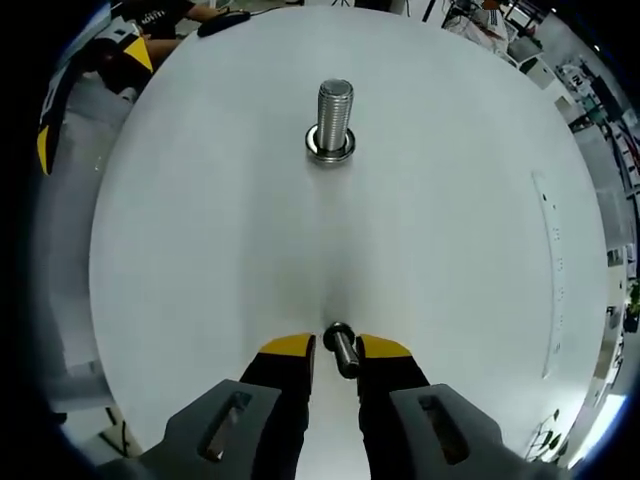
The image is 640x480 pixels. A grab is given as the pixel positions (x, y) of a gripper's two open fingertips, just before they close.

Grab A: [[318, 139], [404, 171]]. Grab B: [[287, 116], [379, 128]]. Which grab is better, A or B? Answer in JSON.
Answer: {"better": "B", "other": "slips"}

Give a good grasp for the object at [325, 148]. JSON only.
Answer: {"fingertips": [[292, 114], [374, 134]]}

